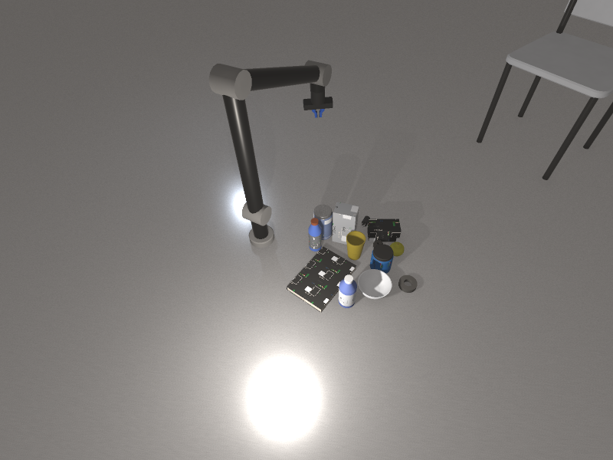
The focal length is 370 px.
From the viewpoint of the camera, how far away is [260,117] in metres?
2.212

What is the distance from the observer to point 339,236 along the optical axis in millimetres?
1541

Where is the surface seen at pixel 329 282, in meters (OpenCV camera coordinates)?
(0.091, 0.204, 1.422)

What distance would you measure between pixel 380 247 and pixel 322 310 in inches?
12.92

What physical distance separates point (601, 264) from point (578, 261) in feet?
0.284

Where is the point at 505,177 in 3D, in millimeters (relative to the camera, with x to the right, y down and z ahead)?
(977, -258, 1801)

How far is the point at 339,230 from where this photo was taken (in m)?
1.512

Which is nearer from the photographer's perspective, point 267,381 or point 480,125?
point 267,381

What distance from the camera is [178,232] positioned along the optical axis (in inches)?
64.75

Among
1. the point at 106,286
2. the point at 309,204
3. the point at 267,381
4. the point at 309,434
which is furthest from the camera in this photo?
the point at 309,204

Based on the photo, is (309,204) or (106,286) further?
(309,204)

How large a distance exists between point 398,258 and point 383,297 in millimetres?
227

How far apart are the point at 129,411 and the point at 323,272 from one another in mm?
804

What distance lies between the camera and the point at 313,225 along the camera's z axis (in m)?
1.445

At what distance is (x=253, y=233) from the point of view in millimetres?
1581

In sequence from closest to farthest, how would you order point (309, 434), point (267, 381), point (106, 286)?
point (309, 434) → point (267, 381) → point (106, 286)

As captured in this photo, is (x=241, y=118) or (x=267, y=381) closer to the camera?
(x=241, y=118)

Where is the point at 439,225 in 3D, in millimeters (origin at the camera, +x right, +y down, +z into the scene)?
(587, -22, 1620)

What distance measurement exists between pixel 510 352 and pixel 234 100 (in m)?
1.215

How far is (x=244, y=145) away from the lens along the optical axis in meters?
1.190

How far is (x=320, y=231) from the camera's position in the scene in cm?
147.2

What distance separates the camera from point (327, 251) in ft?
4.980

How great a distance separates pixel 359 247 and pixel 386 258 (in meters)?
0.113
